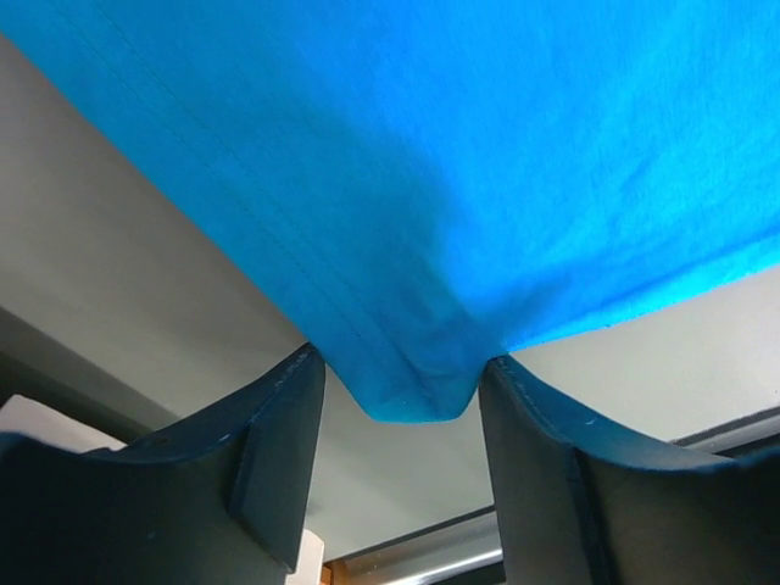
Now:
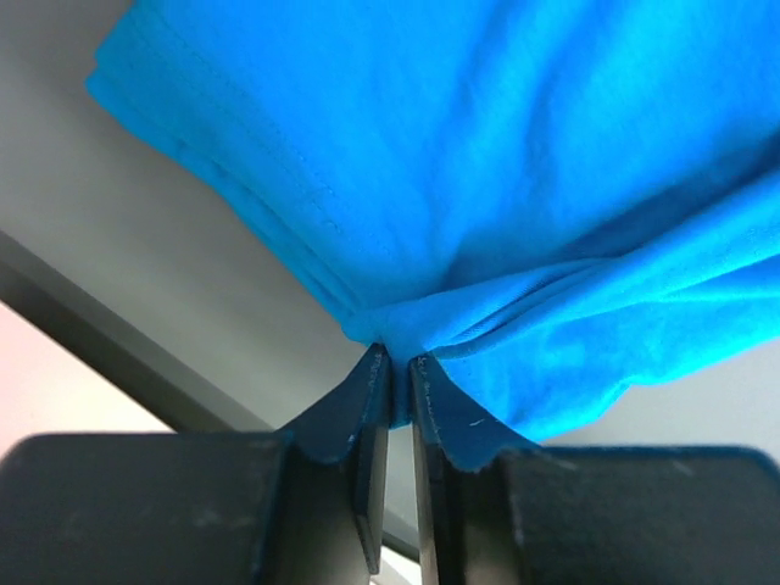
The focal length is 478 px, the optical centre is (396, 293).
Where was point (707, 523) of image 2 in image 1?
on the gripper
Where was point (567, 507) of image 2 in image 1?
on the gripper
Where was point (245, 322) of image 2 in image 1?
out of view
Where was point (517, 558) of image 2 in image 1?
on the gripper
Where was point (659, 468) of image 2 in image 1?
on the gripper
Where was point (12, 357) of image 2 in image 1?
out of view
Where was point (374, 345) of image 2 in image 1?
on the gripper
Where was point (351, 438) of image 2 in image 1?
on the gripper
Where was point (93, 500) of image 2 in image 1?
on the gripper
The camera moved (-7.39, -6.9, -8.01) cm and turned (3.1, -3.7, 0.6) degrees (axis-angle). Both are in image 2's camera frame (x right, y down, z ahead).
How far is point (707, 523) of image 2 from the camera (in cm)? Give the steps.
Same point in image 1: it moves with the camera, so can't triangulate
Estimated depth ≈ 3.0 cm
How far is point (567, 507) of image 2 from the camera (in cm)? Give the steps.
Same point in image 1: it moves with the camera, so can't triangulate
Estimated depth ≈ 3.1 cm
